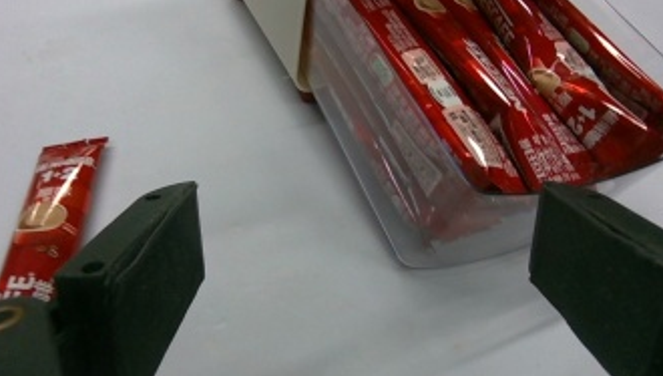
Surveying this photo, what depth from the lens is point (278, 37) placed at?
0.706 ft

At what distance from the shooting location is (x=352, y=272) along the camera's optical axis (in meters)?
0.166

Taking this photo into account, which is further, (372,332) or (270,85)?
(270,85)

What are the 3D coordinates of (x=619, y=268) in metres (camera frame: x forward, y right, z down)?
(0.073, 0.048, 0.013)

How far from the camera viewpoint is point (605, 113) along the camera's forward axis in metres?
0.162

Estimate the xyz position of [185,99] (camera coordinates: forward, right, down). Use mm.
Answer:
(221, -74, -45)

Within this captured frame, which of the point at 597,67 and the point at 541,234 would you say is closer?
the point at 541,234

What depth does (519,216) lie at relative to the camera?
144 mm

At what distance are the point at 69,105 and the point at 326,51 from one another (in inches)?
5.02

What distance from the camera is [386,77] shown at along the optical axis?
0.474 ft

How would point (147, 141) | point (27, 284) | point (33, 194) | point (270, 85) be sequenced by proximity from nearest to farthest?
1. point (27, 284)
2. point (33, 194)
3. point (147, 141)
4. point (270, 85)

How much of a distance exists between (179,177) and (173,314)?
11.0 centimetres

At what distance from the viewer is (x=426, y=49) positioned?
0.541ft

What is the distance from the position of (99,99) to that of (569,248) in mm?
212

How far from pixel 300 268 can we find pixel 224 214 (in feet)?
0.128

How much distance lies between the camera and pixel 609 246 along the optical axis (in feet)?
0.245

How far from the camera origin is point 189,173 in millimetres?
188

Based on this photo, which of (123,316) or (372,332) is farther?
(372,332)

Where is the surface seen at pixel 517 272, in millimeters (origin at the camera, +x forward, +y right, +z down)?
(176, 75, 34)

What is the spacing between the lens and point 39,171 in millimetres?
168

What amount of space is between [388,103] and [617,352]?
0.097 metres

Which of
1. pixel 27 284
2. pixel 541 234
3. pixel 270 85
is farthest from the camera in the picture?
pixel 270 85

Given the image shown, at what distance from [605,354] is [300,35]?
160mm
